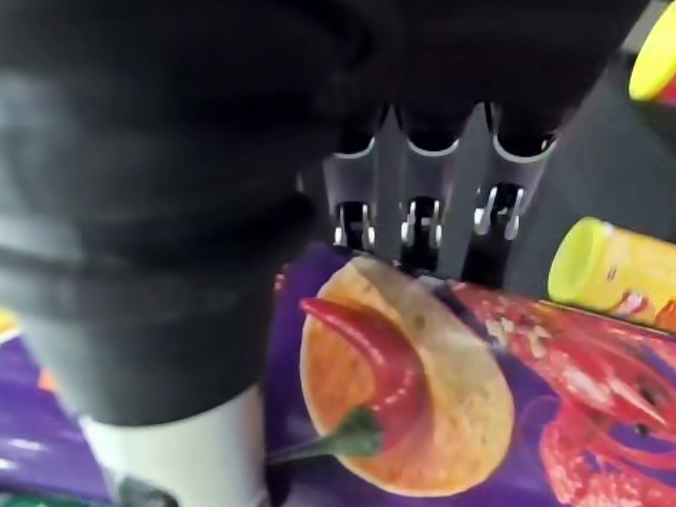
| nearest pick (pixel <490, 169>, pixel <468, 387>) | pixel <468, 387> |
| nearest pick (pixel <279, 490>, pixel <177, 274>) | pixel <177, 274> |
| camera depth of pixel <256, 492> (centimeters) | 7.2 |
